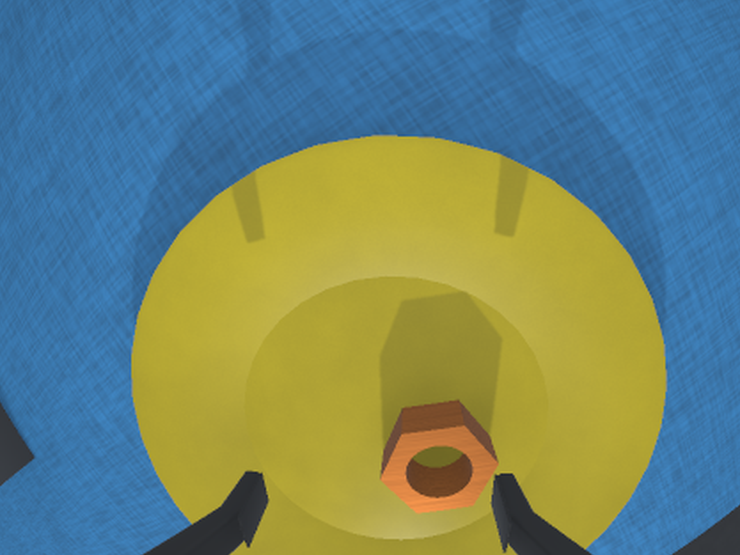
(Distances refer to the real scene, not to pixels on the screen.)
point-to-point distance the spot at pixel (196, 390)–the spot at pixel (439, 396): 9.9 cm
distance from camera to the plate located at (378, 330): 15.1 cm
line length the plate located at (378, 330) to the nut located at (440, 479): 6.7 cm
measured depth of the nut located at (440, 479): 15.1 cm
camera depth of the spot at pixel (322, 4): 13.6 cm
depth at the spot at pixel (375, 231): 13.9 cm
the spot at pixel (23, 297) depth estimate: 17.3 cm
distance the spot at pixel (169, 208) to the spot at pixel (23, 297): 11.7 cm
